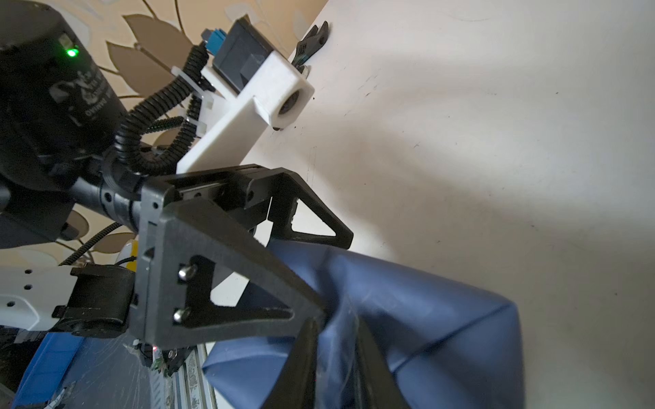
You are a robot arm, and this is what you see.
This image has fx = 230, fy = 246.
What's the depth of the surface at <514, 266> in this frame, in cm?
17.8 centimetres

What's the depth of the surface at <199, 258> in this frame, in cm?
10.4 centimetres

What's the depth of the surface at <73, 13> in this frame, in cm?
40.0 centimetres

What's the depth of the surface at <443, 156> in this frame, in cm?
24.3 centimetres

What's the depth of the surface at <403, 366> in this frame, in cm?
7.6 centimetres

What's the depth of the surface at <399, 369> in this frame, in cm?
7.6 centimetres

